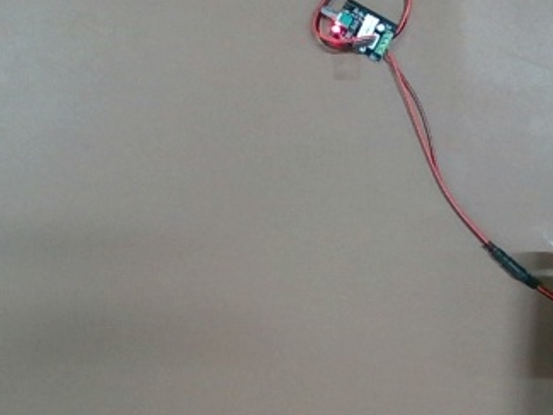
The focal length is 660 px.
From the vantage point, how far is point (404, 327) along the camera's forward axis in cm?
59.1

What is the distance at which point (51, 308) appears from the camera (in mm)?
610

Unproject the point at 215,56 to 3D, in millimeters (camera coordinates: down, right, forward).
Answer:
(-130, -52, 577)

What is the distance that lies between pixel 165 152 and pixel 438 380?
32.1cm

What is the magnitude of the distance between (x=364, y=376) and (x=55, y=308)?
0.943ft

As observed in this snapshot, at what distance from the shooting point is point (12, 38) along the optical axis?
58.6cm

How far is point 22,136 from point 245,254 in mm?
220

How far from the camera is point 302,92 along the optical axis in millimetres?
575

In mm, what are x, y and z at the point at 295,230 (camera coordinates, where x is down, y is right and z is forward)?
(21, 18, 588)

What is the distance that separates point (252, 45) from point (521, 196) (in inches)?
10.67

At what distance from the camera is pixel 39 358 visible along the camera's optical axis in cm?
61.5

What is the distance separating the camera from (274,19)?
0.570 meters

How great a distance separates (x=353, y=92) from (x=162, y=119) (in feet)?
0.550

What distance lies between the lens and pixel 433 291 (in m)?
0.586

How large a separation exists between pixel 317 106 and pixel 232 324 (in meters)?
0.209

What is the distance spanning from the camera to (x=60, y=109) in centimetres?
59.0

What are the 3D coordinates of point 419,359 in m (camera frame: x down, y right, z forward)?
(0.139, 0.131, 0.593)

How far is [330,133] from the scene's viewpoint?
0.577 m
